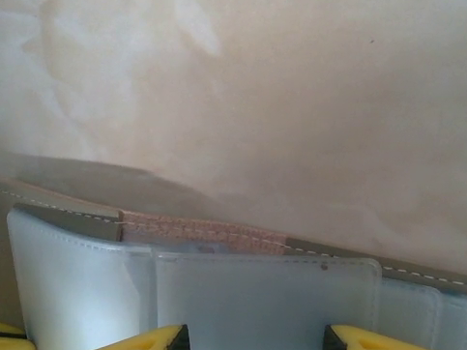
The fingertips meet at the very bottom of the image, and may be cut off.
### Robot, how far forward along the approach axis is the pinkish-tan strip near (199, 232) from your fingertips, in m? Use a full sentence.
Only counting the approach direction, the pinkish-tan strip near (199, 232) is forward of the fingertip plane by 0.020 m.

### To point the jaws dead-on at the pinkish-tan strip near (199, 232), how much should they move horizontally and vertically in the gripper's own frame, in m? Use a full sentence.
You point straight at the pinkish-tan strip near (199, 232) after moving 0.016 m left and 0.020 m up.

